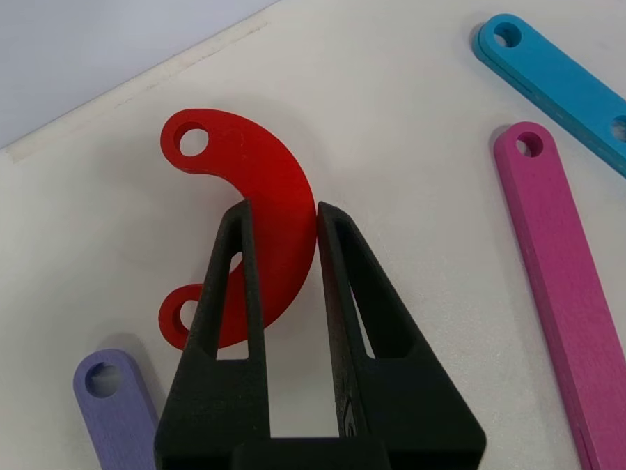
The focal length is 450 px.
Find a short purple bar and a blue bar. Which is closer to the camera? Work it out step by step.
Short purple bar: pixel (118, 414), depth ≈ 12.9 cm
Blue bar: pixel (584, 107), depth ≈ 15.1 cm
Compare the depths: 12.9 < 15.1
Answer: short purple bar
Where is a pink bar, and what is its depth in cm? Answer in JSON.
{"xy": [567, 294], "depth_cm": 13.8}
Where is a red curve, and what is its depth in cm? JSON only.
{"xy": [271, 217], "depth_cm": 12.7}
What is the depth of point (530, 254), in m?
0.143
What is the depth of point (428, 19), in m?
0.167
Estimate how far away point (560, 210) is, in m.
0.143
